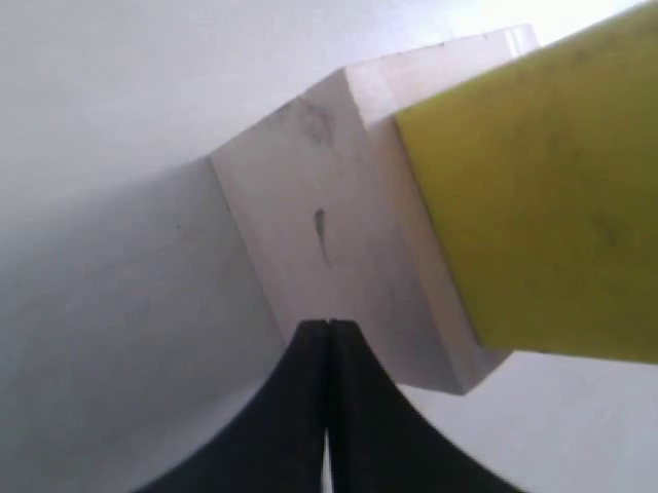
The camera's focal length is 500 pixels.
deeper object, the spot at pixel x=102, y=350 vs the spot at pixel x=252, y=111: spot at pixel x=252, y=111
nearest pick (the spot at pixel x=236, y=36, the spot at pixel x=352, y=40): spot at pixel x=236, y=36
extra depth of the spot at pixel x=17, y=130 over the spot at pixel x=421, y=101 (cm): 3.3
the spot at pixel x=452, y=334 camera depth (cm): 11.9
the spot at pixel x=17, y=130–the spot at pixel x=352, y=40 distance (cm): 13.5
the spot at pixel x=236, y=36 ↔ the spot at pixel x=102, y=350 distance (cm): 11.8
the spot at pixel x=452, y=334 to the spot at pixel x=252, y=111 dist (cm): 11.1
